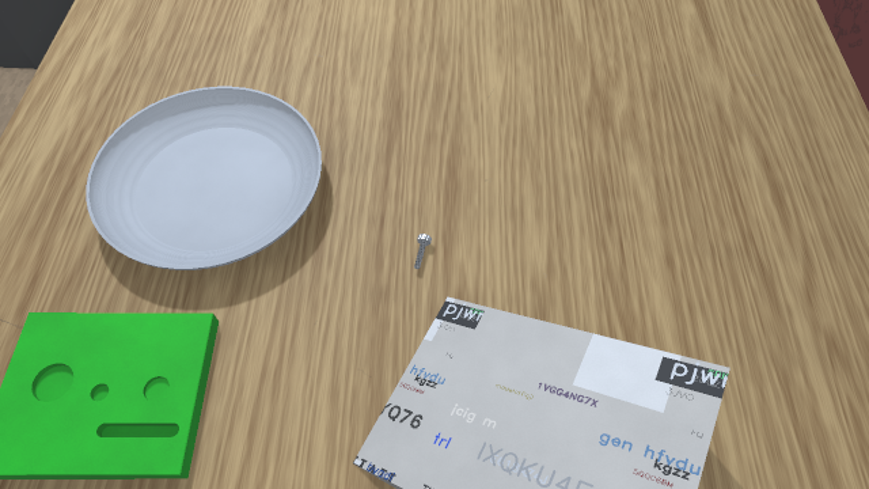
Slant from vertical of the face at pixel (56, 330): 90 deg
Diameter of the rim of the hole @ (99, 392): 1 centimetre
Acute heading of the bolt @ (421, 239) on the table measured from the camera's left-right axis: 78 deg
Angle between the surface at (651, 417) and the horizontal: 25 deg
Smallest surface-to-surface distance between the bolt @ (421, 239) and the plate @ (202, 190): 8 centimetres
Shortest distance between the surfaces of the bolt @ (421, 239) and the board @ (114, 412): 13 centimetres
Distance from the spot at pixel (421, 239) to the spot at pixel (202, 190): 16 centimetres
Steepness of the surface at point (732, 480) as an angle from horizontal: 0 deg
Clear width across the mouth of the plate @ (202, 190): 15 centimetres
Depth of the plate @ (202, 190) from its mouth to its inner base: 2 centimetres
